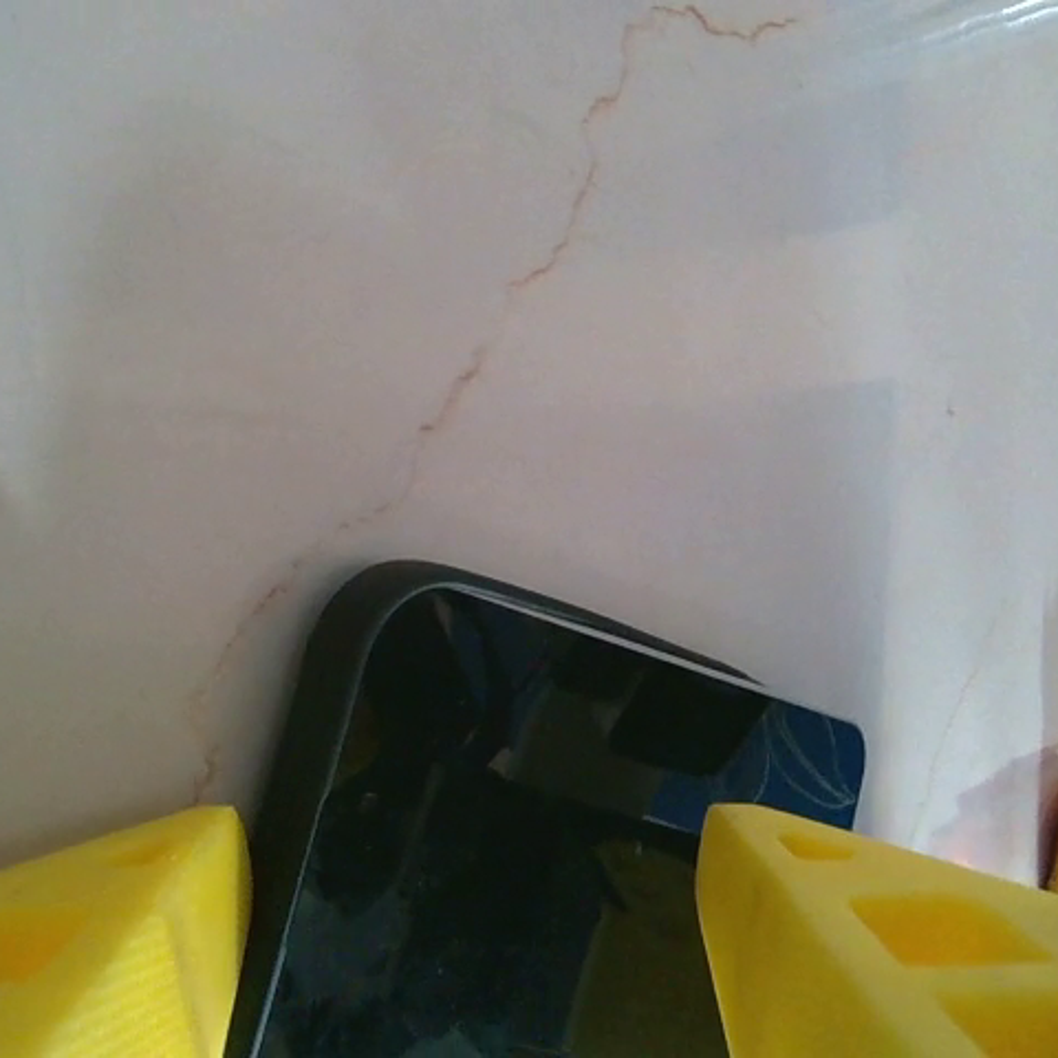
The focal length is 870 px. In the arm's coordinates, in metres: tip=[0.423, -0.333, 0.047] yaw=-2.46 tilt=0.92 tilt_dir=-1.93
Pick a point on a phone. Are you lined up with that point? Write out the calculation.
Phone: at (503, 761)
Spot straight below the gripper: (392, 822)
Gap right in the picture: about 0.018 m
Gap up in the picture: about 0.003 m
Picture right, in the arm's axes = (cos(yaw), sin(yaw)) = (cos(-2.46), sin(-2.46)) = (-0.777, -0.630)
Picture up, in the arm's axes = (-sin(yaw), cos(yaw)) = (0.630, -0.777)
Move = gap right * picture right + gap up * picture up = 0.018 * (-0.777, -0.630) + 0.003 * (0.630, -0.777) = (-0.012, -0.014) m
Target = tip + move = (0.423, -0.333) + (-0.012, -0.014) = (0.411, -0.347) m
Distance to move = sqrt((-0.012)^2 + (-0.014)^2) = 0.018 m
Lined up (within 0.02 m)? 0.018 < 0.02, so yes
